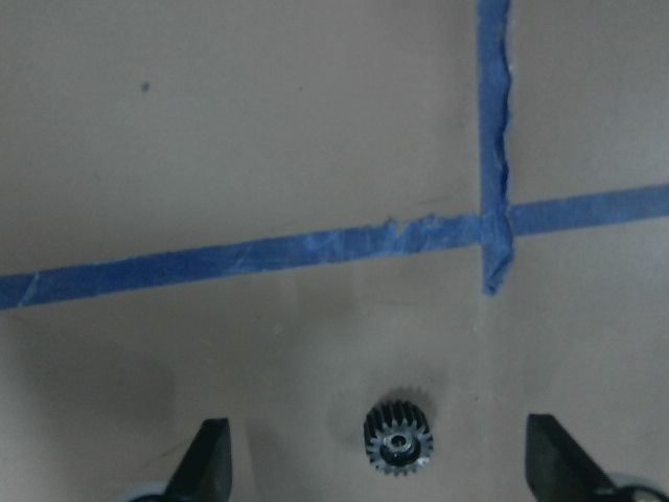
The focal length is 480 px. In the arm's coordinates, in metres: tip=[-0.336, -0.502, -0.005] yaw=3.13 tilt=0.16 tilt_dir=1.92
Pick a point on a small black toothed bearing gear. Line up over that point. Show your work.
Small black toothed bearing gear: pixel (398, 436)
Spot straight below the gripper: (374, 426)
Gap right in the image ≈ 0.007 m
Gap up in the image ≈ -0.003 m
Image right, in the arm's axes = (cos(yaw), sin(yaw)) = (cos(3.13), sin(3.13)) = (-1.000, 0.012)
Image up, in the arm's axes = (-sin(yaw), cos(yaw)) = (-0.012, -1.000)
Move = gap right * image right + gap up * image up = 0.007 * (-1.000, 0.012) + (-0.003) * (-0.012, -1.000) = (-0.007, 0.003) m
Goal = tip + move = (-0.336, -0.502) + (-0.007, 0.003) = (-0.343, -0.499) m
Length of the move = sqrt((-0.007)^2 + 0.003^2) = 0.008 m
Lined up to begin with (within 0.02 m)? 0.008 < 0.02, so yes
